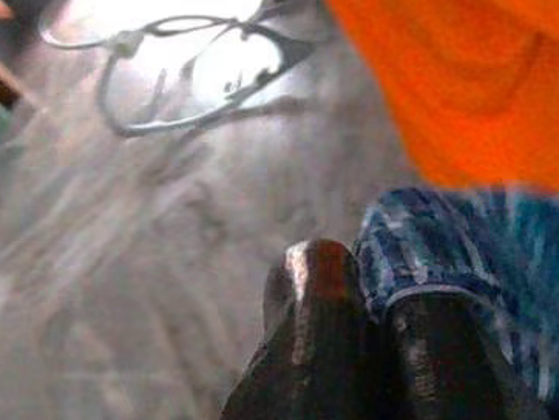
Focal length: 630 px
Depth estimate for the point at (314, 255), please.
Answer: 8 centimeters
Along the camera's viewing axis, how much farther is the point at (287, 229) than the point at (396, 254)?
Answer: 109 centimeters
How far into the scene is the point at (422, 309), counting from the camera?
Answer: 7 centimeters
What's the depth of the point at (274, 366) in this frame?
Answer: 7 centimeters
